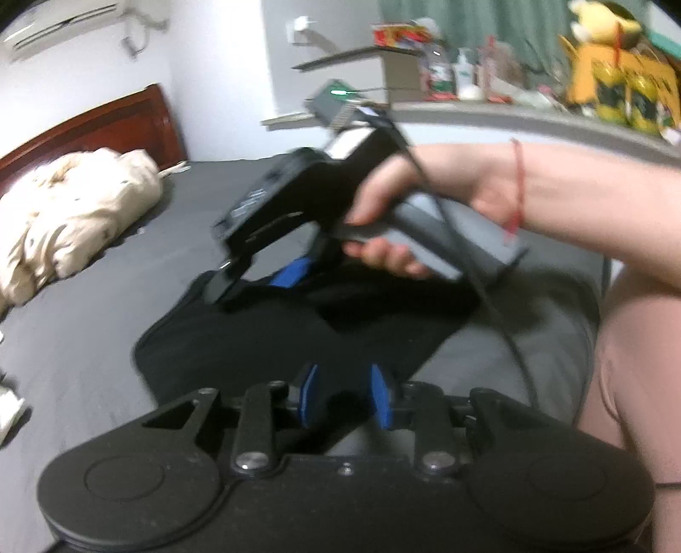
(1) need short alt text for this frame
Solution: A hand using a gripper device on black cloth lying on a bed.
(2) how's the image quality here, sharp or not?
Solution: It's fairly soft and grainy, with some blur on the handheld device.
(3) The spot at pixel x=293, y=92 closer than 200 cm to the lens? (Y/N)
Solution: Y
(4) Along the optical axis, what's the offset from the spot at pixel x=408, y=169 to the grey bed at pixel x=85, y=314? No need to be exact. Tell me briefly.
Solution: 17 cm farther.
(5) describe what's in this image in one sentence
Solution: A person's hand holds a handheld gripper device over a piece of black fabric on a grey bed, with a cluttered windowsill behind and another gripper's jaws in the foreground.
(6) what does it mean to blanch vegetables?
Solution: Boil briefly, then cool in ice water
